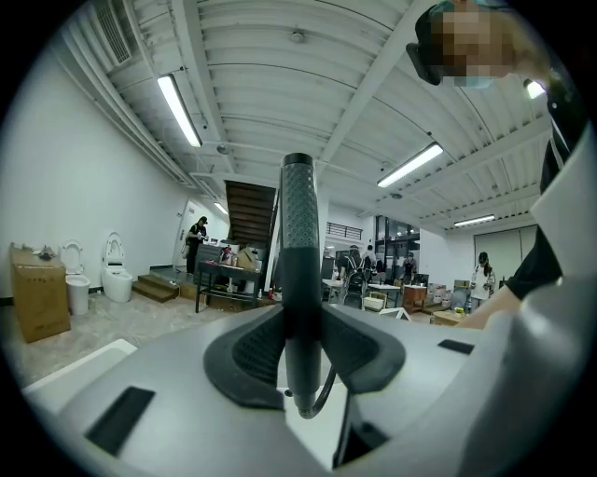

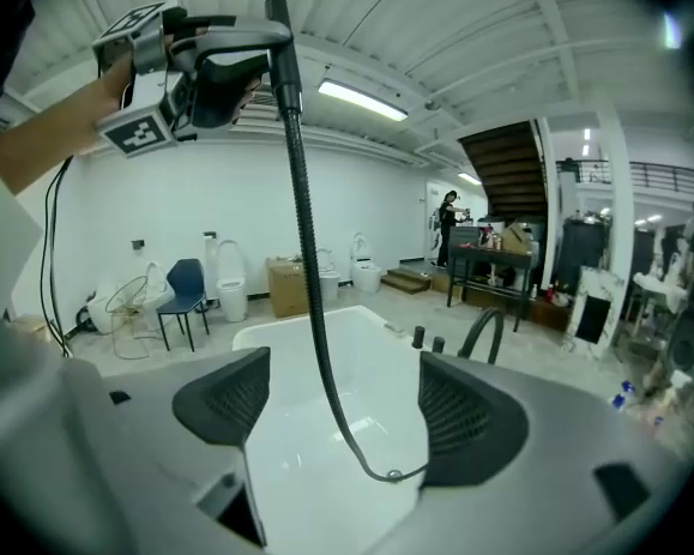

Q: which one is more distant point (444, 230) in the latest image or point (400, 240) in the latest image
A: point (400, 240) in the latest image
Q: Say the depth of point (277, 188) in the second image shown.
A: 8.0 ft
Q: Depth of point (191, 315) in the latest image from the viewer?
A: 6.6 ft
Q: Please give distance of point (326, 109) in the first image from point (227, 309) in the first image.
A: 11.1 ft
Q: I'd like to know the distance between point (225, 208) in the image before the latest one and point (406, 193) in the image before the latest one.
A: 17.0 ft
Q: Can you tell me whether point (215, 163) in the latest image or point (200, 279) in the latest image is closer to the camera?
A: point (200, 279) in the latest image
